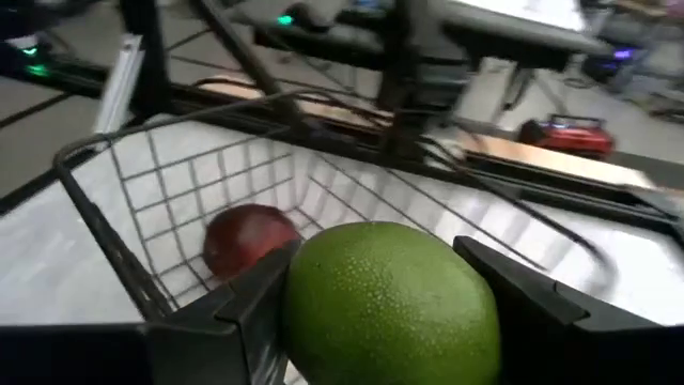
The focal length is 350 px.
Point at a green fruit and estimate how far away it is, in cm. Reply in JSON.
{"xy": [390, 322], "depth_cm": 6.7}
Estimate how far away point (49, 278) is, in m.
0.276
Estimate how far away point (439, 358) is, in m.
0.065
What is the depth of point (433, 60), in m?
0.371
